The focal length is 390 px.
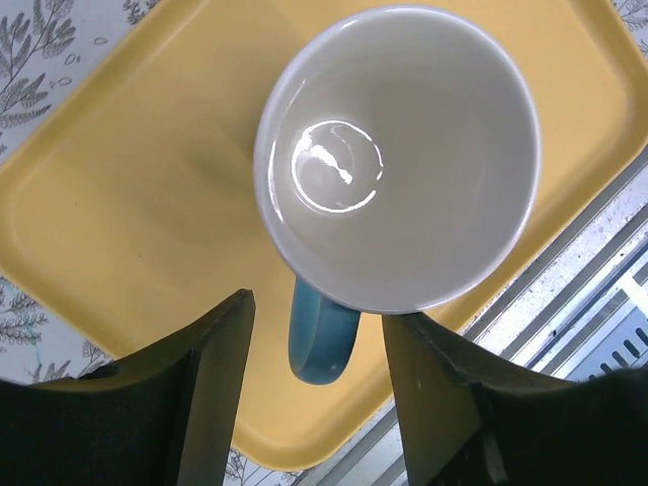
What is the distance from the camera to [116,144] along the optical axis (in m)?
0.186

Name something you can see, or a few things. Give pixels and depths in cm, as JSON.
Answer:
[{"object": "light blue cup", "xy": [398, 152], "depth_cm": 14.3}, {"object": "yellow tray", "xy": [122, 222], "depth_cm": 19.3}]

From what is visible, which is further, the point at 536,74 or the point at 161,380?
the point at 536,74

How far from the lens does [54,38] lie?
17.6 centimetres

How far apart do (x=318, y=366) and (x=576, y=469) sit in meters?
0.089

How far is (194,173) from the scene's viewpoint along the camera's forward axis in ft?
0.638

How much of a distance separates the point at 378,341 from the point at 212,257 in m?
0.105

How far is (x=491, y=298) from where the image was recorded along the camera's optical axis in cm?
23.2

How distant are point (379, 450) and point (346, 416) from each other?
0.121 feet

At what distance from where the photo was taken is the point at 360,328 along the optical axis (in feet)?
0.737

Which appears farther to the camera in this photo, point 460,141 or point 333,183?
point 333,183

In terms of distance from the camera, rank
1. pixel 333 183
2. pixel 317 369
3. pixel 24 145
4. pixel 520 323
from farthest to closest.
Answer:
pixel 520 323 → pixel 24 145 → pixel 333 183 → pixel 317 369

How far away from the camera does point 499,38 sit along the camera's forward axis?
205 mm

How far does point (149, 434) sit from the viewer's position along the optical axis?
62mm

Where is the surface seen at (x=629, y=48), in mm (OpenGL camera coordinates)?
(163, 108, -210)

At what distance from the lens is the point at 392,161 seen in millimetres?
146

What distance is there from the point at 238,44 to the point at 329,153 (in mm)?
83

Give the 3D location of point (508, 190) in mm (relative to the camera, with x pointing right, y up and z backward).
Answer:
(52, 17, -112)
